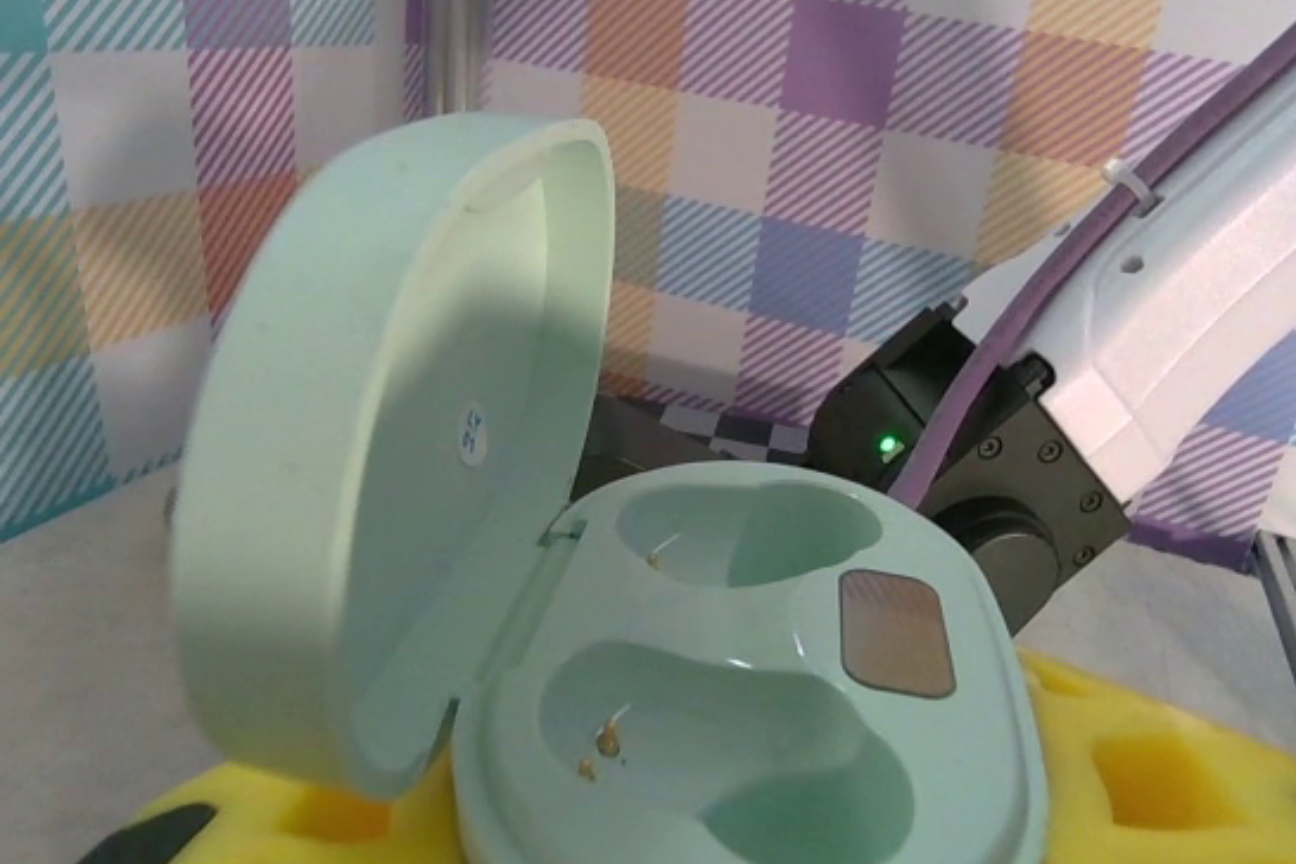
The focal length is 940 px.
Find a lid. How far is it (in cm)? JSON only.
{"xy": [340, 596], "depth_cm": 4.9}
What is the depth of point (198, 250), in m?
0.622
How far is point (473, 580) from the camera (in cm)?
8.2
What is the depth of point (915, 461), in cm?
22.8
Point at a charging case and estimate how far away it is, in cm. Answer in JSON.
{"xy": [715, 687], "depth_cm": 6.7}
